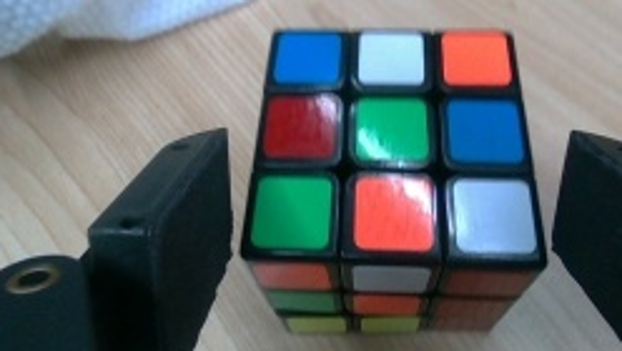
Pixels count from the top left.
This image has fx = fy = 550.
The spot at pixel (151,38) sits 8 inches from the camera.
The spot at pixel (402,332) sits 6 inches from the camera.
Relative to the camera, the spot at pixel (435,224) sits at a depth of 3 inches.
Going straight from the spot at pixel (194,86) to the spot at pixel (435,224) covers 5 inches.
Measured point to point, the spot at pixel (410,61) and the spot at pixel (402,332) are 3 inches apart.
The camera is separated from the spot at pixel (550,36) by 7 inches.
